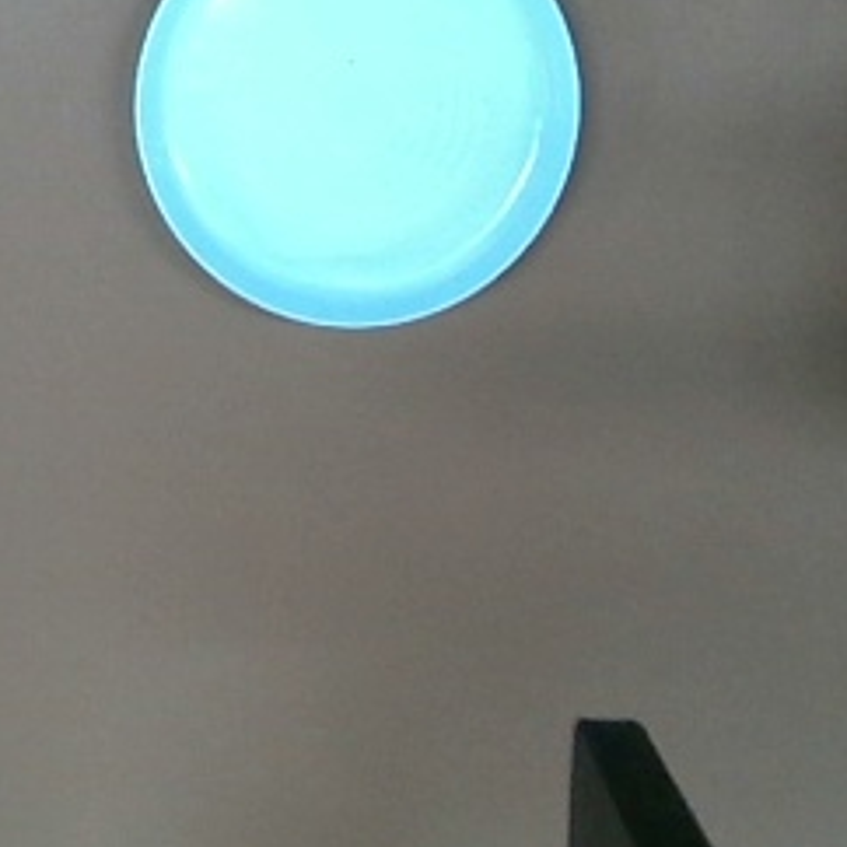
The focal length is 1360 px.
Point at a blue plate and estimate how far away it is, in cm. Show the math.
Pixel: (358, 78)
Endpoints: (138, 106), (579, 106)
Span in pixels = 579 - 138 = 441 px
Physical span ≈ 18.5 cm
Distance = focal length * physical span / span in pixels = 1360 * 18.5 / 441 = 57.1 cm
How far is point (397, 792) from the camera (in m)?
0.65
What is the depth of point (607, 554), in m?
0.62
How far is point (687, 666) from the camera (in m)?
0.63
